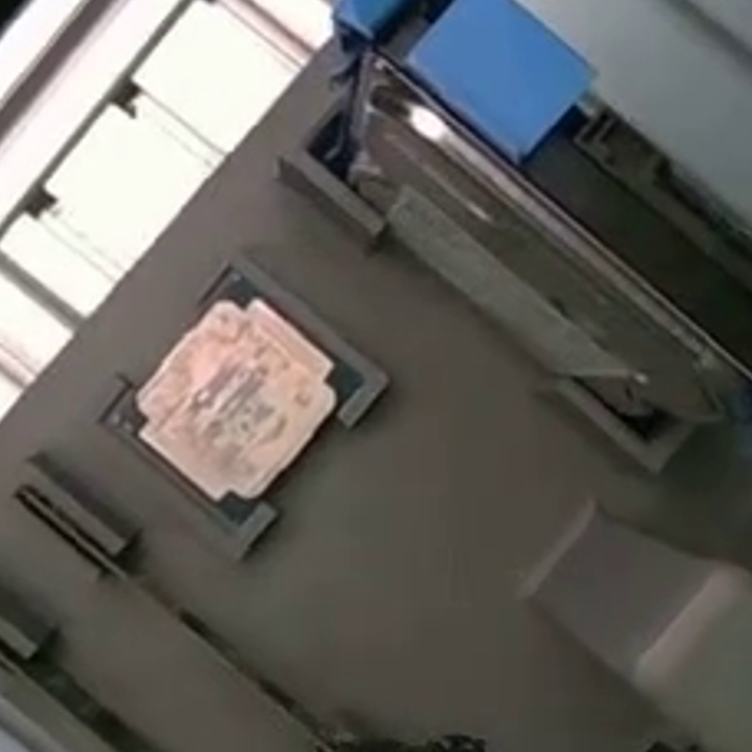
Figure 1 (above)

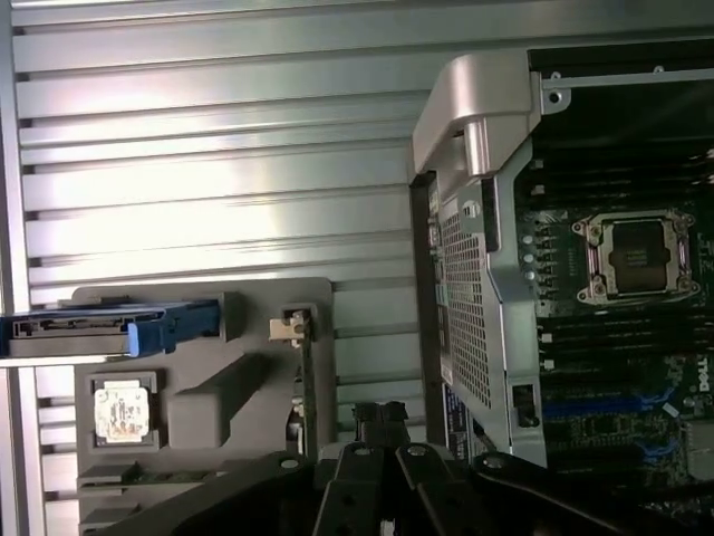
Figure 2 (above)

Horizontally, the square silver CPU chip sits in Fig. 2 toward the left.
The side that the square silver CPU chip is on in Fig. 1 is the left.
